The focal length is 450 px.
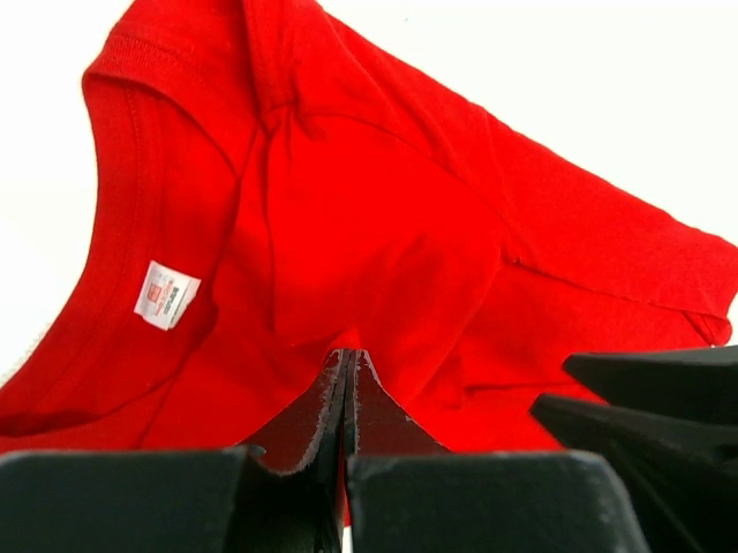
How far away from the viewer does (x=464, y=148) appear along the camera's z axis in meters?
0.282

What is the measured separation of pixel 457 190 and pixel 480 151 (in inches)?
1.22

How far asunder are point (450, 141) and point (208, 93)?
142 millimetres

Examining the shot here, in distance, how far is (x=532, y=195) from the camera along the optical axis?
0.321 metres

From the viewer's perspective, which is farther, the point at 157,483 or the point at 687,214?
the point at 687,214

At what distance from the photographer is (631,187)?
0.389m

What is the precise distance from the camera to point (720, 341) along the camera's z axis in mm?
503

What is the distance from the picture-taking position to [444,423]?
12.39 inches

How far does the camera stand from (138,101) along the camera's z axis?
0.192 metres

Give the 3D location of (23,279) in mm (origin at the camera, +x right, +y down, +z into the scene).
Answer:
(-146, 0, 183)

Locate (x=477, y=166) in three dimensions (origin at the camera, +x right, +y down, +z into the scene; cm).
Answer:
(6.5, -7.3, 28.9)

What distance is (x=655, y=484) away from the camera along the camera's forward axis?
170 millimetres

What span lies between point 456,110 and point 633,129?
20.0cm

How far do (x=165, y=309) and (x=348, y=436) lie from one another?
15.4 centimetres

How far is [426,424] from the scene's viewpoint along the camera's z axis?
306 mm

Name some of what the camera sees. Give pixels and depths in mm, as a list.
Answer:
- small white tag (167,295): 204 mm
- red t-shirt (381,265): 264 mm

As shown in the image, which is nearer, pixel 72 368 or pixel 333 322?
pixel 72 368

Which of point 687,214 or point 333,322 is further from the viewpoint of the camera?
point 687,214
